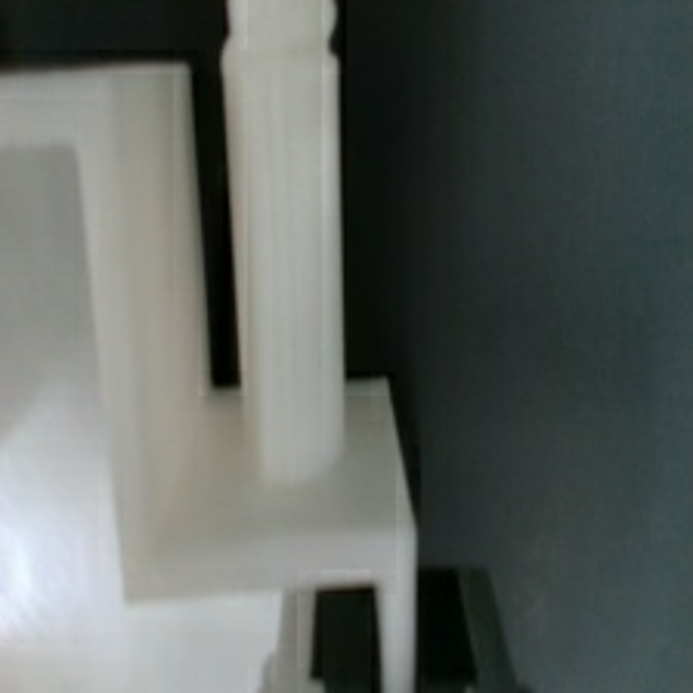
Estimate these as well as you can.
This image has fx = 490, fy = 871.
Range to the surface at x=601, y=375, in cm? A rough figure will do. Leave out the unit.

9

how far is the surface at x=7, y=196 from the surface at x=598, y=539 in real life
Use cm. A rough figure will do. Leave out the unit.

11

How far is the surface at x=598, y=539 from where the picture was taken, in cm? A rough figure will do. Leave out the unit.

10

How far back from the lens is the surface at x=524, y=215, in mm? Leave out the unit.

84

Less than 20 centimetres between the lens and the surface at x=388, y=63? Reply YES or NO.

YES

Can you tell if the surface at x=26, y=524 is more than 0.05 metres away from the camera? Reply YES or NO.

YES

